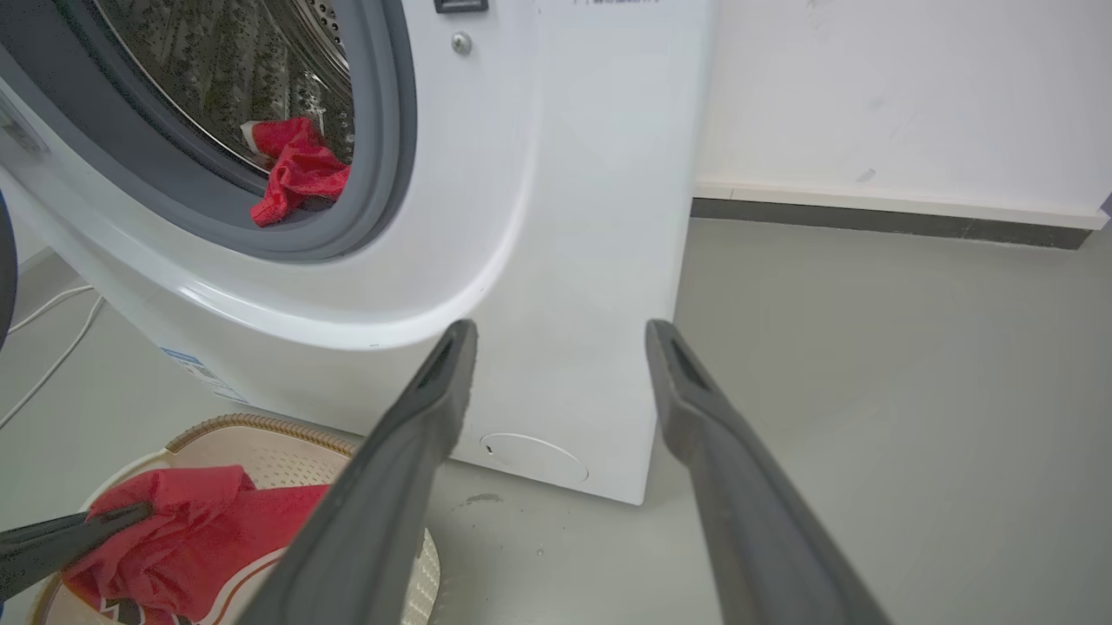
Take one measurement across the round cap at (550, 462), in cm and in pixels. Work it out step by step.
Actual span ~ 11.5 cm
Endpoints: (481, 441), (588, 474)
Span in pixels = sqrt((588 - 481)**2 + (474 - 441)**2) = 112 px
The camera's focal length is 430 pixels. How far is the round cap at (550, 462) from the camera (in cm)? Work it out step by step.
Distance = focal length * actual span / span in pixels = 430 * 11.5 / 112 = 44.2 cm
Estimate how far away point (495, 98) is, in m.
0.196
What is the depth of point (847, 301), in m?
0.664
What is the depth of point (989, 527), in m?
0.426
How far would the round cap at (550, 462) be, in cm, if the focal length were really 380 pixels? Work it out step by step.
Distance = focal length * actual span / span in pixels = 380 * 11.5 / 112 = 39.0 cm
